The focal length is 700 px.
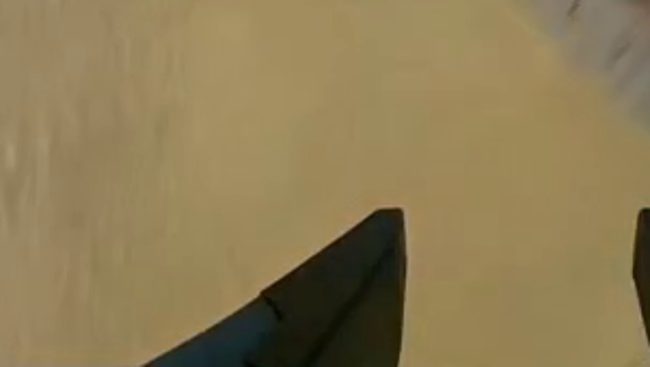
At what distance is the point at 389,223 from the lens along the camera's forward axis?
0.327 ft

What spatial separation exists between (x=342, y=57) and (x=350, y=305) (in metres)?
0.15

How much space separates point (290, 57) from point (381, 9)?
0.126ft

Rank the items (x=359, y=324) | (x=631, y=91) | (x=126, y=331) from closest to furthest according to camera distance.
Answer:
(x=359, y=324) → (x=126, y=331) → (x=631, y=91)

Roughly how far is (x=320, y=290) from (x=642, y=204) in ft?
0.57

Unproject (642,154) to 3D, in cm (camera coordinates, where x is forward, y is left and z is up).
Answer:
(22.6, -10.8, 0.9)

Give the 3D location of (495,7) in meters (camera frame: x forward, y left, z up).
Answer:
(0.244, -0.062, 0.064)

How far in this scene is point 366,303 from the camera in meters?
0.08

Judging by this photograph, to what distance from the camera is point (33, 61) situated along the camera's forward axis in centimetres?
20.1

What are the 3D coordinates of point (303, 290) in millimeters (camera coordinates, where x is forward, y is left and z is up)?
(79, 2, -12)

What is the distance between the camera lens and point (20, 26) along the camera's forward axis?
0.674 ft

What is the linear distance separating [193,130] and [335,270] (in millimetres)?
125

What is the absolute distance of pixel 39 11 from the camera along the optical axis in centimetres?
20.8

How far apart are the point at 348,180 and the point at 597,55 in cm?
11.1

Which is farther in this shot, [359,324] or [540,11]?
[540,11]

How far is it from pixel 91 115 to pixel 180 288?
0.176ft

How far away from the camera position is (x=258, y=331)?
0.07m

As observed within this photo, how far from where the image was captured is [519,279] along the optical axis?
0.653 feet

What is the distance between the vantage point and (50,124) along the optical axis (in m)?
0.20

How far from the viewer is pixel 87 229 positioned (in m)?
0.18

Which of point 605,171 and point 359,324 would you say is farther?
point 605,171

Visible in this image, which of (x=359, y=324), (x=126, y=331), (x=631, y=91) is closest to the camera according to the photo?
(x=359, y=324)
